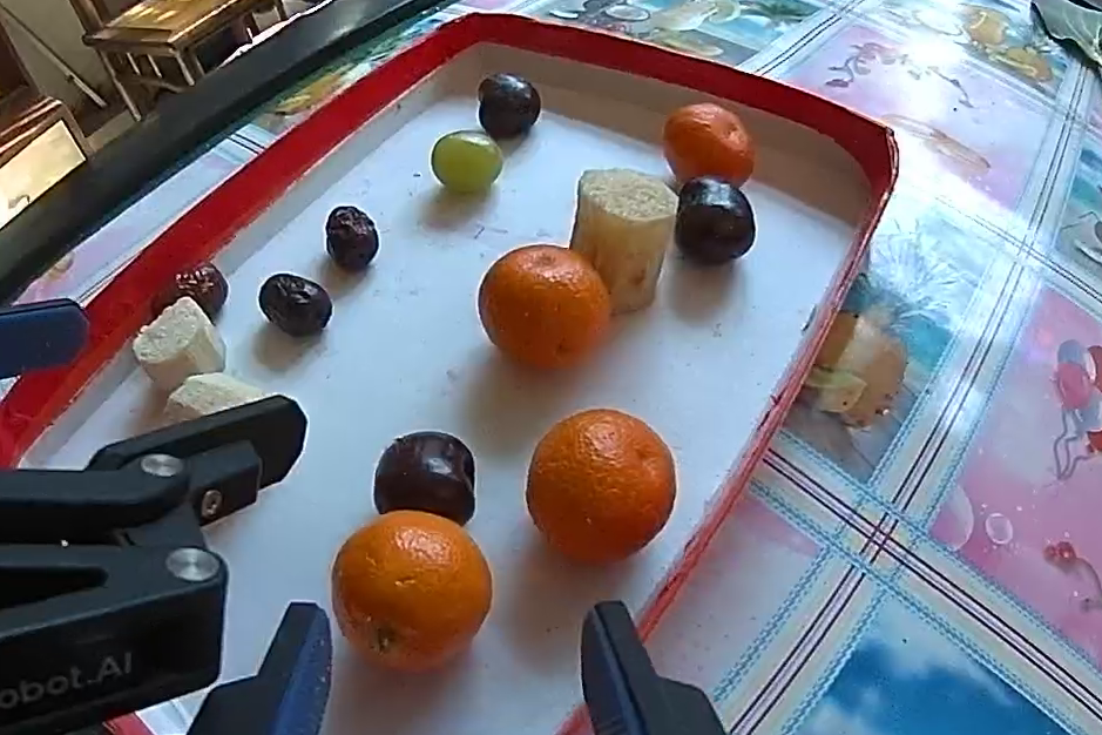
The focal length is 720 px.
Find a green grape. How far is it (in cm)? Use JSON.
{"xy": [470, 159], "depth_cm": 24.3}
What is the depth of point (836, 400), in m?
0.189
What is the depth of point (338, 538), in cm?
19.2
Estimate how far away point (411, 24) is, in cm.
35.9
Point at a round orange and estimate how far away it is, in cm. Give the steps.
Position in the image: (600, 481)
Opposite edges: (600, 409), (600, 561)
Size in the image = 561 - 409 = 152 px
Physical size ~ 3.5 cm
Depth = focal length * physical size / size in the image = 720 * 3.5 / 152 = 16.6 cm
